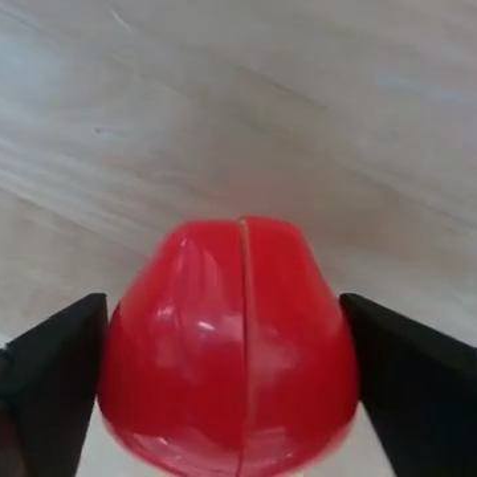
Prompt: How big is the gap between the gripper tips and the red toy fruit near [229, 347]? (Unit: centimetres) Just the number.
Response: 3

